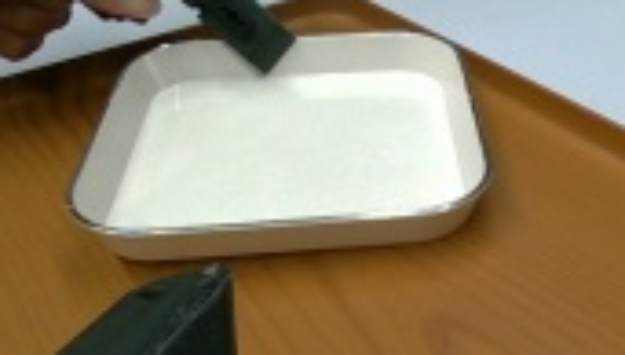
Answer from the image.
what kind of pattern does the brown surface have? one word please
woodgrain
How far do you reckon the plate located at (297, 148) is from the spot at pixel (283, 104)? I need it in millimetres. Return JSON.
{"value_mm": 42}
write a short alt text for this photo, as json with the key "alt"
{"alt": "a white rectangular tray with a dark rim on a brown wood-look surface, with dark gripper fingers nearby"}
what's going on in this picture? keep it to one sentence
a dark gripper is positioned around a shallow white tray resting on a brown surface, with part of someone's hand showing at the top left.
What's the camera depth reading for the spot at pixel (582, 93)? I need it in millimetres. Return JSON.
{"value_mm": 379}
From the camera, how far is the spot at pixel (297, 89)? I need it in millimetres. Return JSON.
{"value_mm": 397}
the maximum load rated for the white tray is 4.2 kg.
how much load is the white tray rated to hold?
the white tray is rated to hold up to 4.2 kg.
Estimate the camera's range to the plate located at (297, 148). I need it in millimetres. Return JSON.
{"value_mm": 354}
